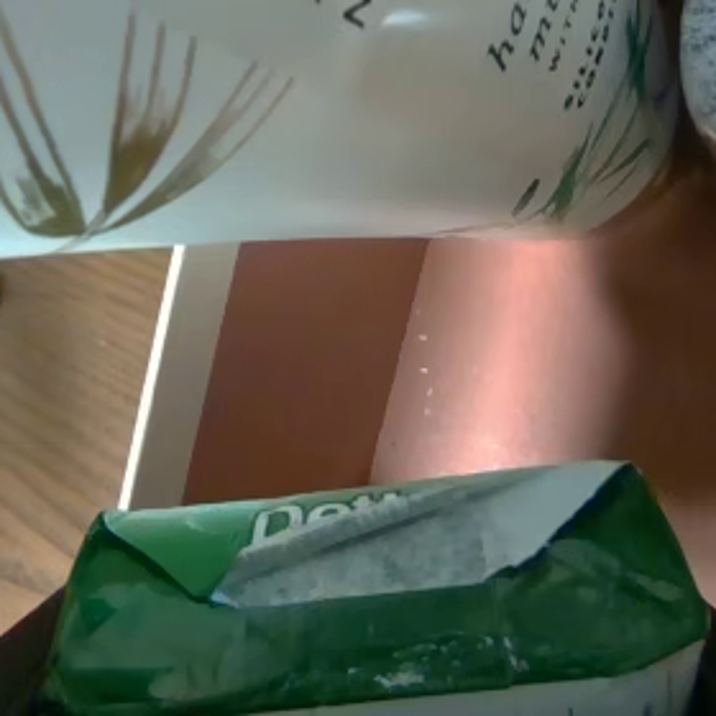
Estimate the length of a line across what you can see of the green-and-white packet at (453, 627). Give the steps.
Physical size ≈ 5.5 cm
Edge pixels: (57, 627), (709, 627)
Size in the image = 709 − 57 = 652 px
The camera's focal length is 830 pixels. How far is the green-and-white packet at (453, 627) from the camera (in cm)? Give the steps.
Depth = focal length × physical size / size in the image = 830 × 5.5 / 652 = 7.0 cm
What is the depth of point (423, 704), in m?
0.065
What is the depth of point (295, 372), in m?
0.148
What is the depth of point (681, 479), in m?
0.172
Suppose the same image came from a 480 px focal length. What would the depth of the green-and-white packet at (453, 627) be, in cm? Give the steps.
Depth = focal length × physical size / size in the image = 480 × 5.5 / 652 = 4.0 cm
